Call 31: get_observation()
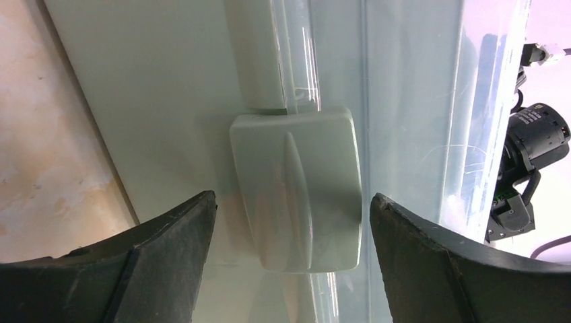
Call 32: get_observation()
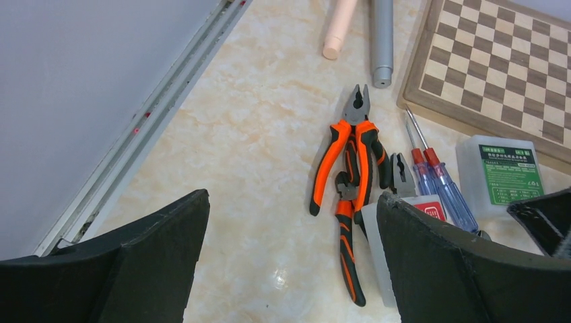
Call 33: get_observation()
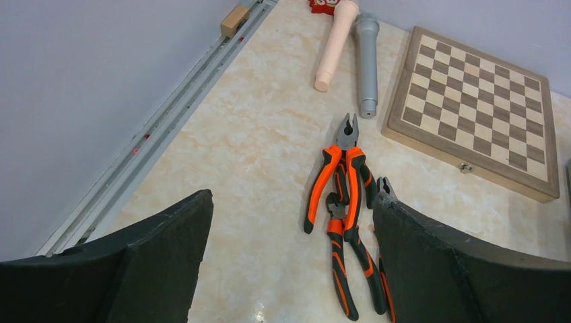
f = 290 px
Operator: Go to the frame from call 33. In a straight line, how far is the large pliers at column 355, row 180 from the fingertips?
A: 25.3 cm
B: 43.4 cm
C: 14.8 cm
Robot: A
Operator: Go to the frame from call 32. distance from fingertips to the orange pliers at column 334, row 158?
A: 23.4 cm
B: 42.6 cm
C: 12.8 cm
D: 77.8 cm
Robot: A
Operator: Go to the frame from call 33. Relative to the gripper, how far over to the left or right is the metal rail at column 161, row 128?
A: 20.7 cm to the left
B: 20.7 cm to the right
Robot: A
